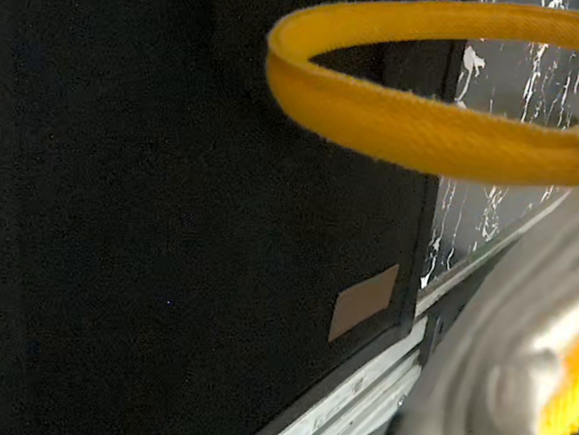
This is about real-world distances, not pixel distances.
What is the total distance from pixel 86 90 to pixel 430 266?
0.303 meters

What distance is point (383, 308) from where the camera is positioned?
39.4cm

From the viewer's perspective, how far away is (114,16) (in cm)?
18.0

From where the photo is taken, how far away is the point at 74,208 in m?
0.205

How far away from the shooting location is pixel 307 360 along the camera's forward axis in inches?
13.79

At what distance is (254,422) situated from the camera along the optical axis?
1.104 feet

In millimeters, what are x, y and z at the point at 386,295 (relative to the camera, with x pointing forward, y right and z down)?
(390, 64, 45)

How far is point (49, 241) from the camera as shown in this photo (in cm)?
20.5

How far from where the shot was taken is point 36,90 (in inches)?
7.08

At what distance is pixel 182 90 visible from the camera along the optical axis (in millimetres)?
208

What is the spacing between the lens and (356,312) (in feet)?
1.210

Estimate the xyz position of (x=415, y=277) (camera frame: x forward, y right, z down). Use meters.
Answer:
(0.410, 0.087, 0.038)

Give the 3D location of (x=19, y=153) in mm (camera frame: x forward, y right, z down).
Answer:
(186, -70, -18)
